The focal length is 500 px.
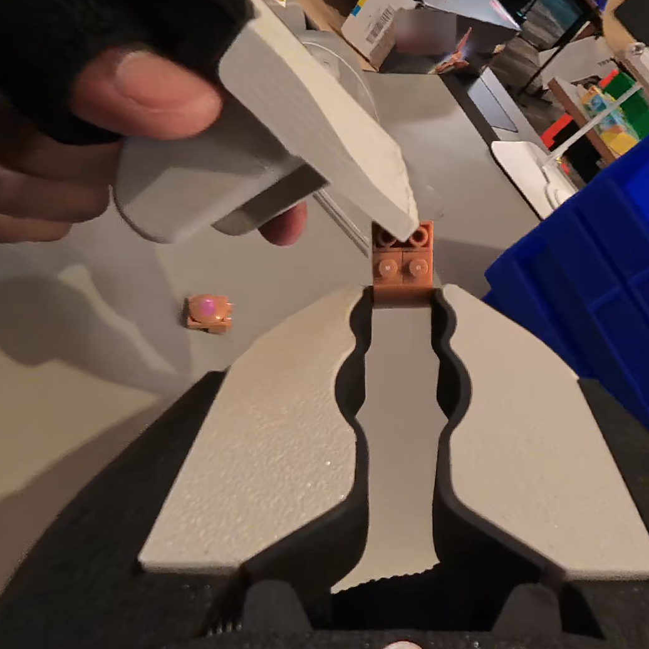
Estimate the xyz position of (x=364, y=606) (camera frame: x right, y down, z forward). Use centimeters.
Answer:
(1.8, 11.2, 19.9)

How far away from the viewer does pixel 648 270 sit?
0.248 metres

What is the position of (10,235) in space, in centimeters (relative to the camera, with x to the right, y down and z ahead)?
(-9.2, -2.7, 17.0)

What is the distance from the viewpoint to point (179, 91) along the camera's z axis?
0.107 meters

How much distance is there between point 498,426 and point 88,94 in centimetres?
10.3

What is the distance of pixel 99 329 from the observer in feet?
0.694

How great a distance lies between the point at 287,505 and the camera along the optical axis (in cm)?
7.2

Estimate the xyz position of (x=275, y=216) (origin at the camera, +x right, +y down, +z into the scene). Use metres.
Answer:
(-0.014, -0.034, 0.162)

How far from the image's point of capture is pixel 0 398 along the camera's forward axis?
0.600ft

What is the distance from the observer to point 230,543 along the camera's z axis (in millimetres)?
68

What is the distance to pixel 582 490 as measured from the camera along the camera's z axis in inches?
2.70

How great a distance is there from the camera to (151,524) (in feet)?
0.236

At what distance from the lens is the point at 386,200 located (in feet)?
0.386
